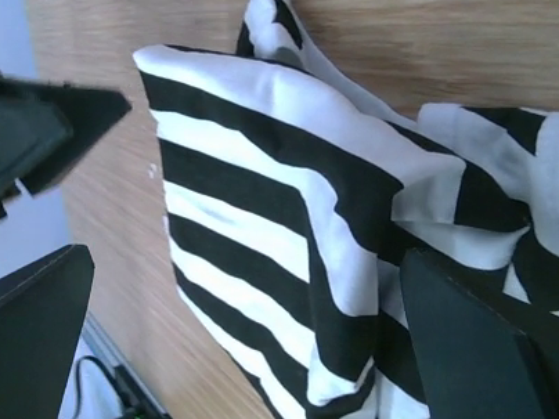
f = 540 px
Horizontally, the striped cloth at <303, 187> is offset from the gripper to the right.
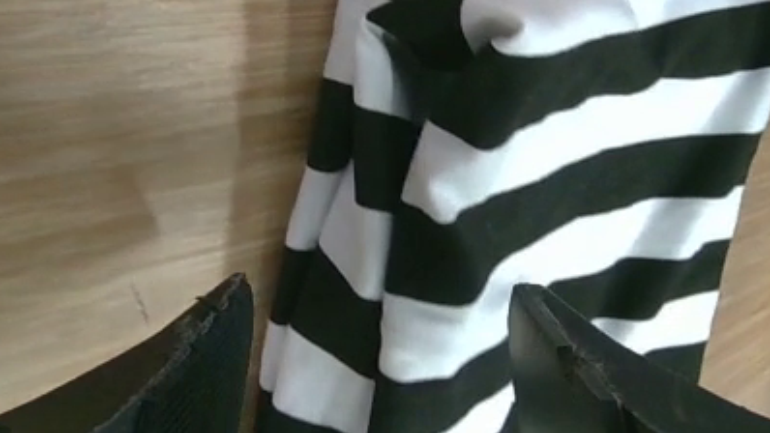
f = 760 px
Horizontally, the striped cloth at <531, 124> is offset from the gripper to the right.
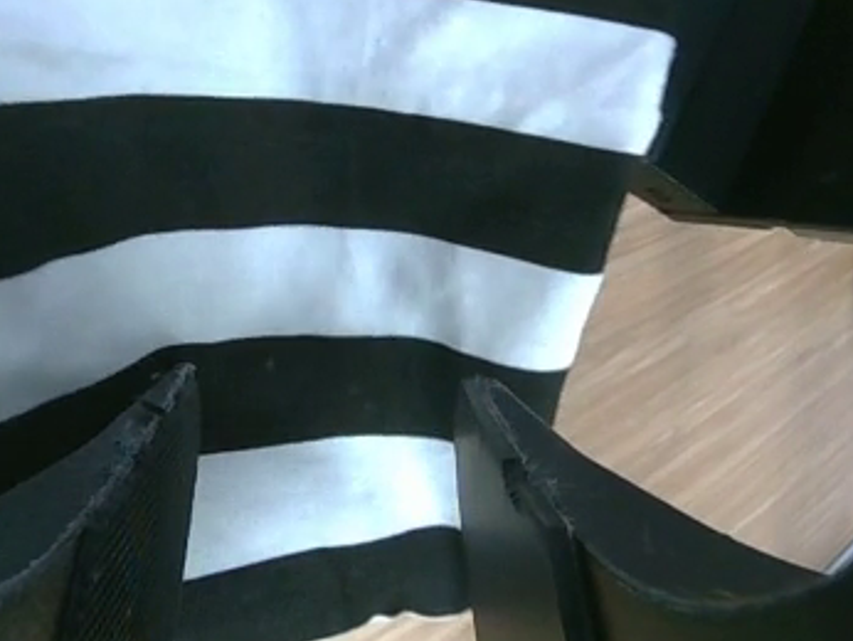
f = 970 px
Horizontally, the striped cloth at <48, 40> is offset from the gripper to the left.
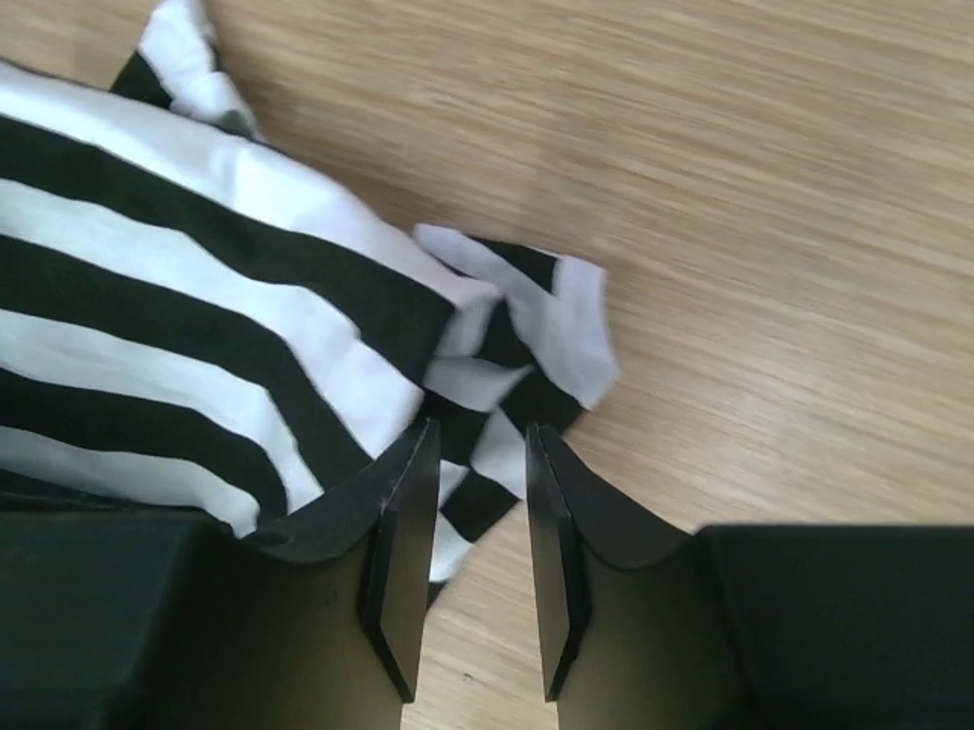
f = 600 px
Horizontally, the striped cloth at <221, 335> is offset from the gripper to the left.
